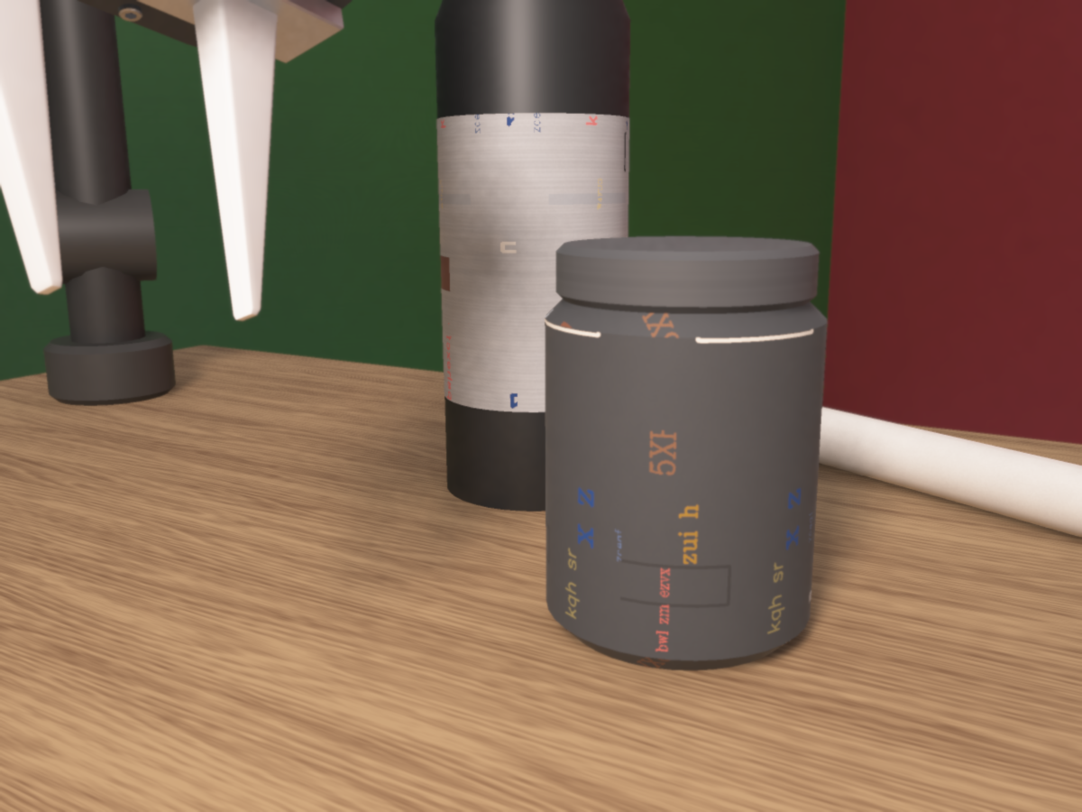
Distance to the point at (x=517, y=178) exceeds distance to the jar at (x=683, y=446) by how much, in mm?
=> 119
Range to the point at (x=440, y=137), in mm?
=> 381
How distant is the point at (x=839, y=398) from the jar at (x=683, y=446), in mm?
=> 3481
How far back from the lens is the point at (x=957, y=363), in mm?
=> 3122
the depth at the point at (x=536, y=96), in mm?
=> 355
